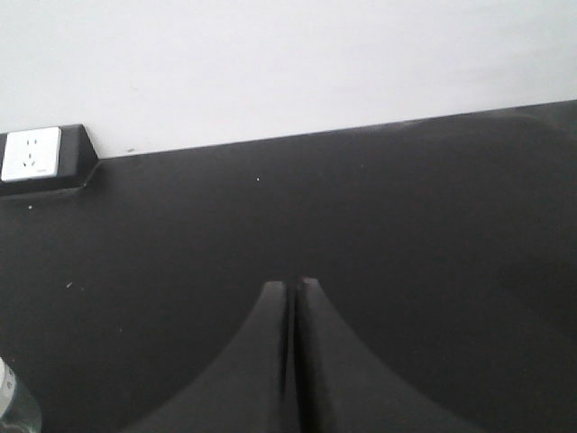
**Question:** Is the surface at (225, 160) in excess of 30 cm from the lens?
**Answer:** yes

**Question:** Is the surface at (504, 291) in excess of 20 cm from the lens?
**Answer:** yes

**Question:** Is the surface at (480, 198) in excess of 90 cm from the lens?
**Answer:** no

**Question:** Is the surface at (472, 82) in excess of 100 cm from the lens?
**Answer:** no

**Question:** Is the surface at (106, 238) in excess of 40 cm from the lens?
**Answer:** yes

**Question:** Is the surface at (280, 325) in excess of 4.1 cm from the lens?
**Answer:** yes

